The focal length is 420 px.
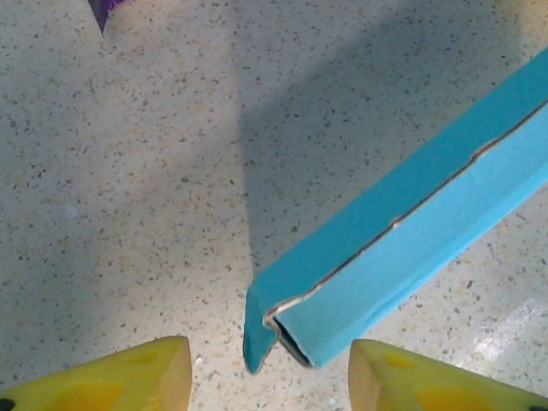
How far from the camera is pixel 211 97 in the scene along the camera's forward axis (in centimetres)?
27.1

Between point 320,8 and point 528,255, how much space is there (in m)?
0.208

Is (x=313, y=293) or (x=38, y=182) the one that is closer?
(x=313, y=293)

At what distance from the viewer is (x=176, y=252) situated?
0.827 feet

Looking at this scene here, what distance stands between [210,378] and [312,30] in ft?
0.753

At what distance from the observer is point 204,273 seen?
0.821 ft

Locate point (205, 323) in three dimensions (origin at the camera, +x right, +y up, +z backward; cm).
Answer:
(-4.0, -6.9, -24.5)

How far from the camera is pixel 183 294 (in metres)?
0.248

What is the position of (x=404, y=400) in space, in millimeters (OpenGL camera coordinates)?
(20, -30, -65)

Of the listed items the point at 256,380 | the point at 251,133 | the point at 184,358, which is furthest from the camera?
the point at 251,133

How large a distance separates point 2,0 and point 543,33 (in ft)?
1.211

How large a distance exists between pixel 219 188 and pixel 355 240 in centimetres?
14.9

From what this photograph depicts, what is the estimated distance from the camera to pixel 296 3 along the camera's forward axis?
0.934 ft

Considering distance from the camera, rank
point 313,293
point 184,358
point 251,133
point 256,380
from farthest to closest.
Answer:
point 251,133
point 256,380
point 313,293
point 184,358

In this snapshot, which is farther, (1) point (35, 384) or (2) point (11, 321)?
(2) point (11, 321)

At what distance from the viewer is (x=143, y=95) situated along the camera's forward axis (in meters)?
0.270

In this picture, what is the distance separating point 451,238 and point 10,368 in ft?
0.818

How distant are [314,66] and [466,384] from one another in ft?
0.788

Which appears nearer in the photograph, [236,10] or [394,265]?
[394,265]

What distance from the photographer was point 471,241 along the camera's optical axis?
0.426 ft

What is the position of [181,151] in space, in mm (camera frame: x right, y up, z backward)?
(-59, 34, -263)

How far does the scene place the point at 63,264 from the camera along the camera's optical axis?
24.8 cm

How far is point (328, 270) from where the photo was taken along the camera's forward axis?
11.8 cm
